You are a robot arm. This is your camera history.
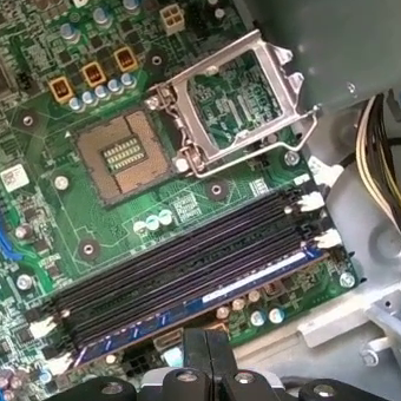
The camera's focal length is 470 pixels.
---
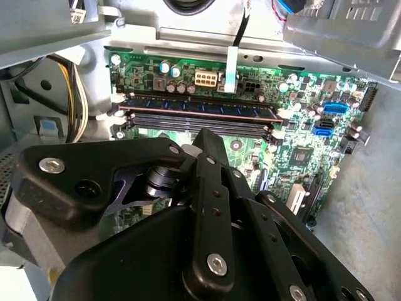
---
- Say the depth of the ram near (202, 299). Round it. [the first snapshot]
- 9 in.
